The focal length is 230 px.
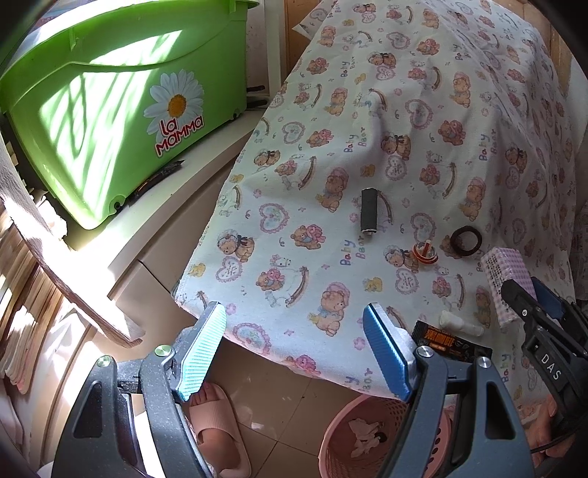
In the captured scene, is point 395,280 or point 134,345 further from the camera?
point 134,345

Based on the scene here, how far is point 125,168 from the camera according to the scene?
21.7 centimetres

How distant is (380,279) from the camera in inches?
7.77

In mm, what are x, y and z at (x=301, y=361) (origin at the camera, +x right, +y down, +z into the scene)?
(7, 89, 156)

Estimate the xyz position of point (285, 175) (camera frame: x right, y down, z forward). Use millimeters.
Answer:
(-8, -77, 239)

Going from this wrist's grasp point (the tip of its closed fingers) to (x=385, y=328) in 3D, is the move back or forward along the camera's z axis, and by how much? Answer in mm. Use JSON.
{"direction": "back", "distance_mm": 46}

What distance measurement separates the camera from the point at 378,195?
0.235 m

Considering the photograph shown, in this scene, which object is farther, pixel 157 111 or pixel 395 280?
pixel 157 111

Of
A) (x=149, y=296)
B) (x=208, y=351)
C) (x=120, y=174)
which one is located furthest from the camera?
(x=149, y=296)

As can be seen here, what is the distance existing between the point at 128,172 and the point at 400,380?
331 millimetres

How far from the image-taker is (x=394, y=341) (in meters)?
0.076

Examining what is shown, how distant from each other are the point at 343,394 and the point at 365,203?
1.591 feet

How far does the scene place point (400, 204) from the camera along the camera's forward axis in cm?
22.8

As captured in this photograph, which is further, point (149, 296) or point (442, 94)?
point (149, 296)

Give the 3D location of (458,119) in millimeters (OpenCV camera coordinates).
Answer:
(185, -140, 171)

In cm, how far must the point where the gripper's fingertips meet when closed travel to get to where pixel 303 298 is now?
5.9

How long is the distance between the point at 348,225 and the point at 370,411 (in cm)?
49.2

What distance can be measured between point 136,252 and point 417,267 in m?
0.314

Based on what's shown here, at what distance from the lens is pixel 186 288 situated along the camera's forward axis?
193 mm

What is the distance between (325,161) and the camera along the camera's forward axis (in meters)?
0.228

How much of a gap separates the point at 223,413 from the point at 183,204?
1.529 ft

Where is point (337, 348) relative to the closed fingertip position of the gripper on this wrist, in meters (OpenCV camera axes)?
(0.035, 0.045, 0.029)

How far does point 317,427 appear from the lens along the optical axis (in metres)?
0.417

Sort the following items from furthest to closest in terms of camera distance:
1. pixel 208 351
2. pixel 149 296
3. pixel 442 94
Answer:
pixel 149 296 → pixel 442 94 → pixel 208 351

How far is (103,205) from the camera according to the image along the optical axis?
0.681 ft

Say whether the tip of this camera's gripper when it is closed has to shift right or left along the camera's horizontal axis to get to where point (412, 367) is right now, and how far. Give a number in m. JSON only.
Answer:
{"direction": "right", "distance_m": 0.042}

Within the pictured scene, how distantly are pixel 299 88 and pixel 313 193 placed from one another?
17.5 centimetres
